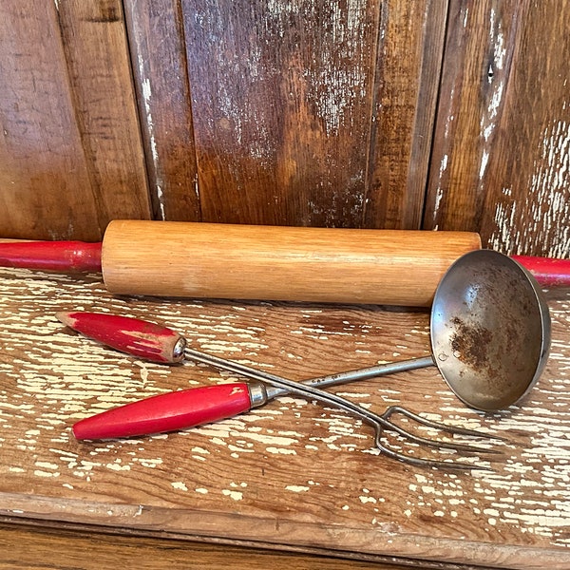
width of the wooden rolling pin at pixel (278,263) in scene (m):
0.046
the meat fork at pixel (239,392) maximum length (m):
0.273
